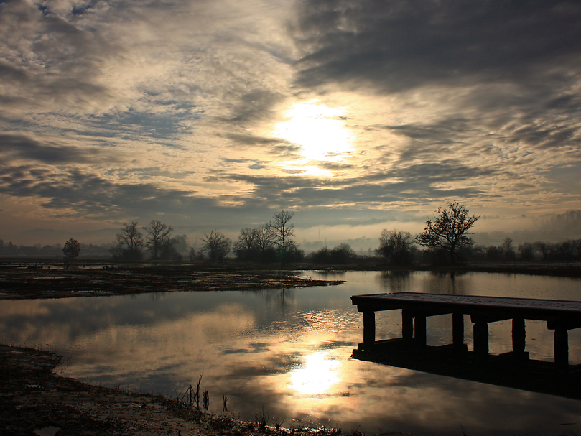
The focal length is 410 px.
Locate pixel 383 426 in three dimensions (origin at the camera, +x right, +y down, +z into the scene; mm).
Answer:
(1656, 3726, 7232)

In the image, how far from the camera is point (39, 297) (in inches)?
1130

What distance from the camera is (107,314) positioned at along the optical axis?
2086 centimetres

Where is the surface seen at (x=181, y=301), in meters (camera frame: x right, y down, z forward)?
(-7.26, 5.56, 26.99)

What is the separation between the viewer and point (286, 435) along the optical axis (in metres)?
6.68

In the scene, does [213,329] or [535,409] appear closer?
[535,409]

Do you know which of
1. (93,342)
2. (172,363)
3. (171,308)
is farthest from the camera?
(171,308)

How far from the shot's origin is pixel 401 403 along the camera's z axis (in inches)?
332

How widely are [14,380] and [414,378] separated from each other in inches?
376

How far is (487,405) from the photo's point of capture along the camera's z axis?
27.1 ft

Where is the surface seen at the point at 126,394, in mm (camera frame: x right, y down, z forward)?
(-3533, 3818, 8769)

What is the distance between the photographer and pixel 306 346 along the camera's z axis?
1385 centimetres

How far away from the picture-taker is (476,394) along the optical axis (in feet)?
29.4

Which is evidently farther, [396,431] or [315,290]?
[315,290]

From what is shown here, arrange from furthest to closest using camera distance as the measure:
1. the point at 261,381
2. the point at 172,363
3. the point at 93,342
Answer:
the point at 93,342
the point at 172,363
the point at 261,381

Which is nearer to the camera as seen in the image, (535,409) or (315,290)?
(535,409)

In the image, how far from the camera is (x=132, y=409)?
7.77 meters

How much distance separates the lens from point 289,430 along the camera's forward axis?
273 inches

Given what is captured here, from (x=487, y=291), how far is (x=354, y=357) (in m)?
21.8

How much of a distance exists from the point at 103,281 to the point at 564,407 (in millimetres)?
42480

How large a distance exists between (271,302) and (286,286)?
11.7 meters

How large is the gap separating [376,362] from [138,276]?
149 feet

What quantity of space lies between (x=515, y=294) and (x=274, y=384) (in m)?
23.8
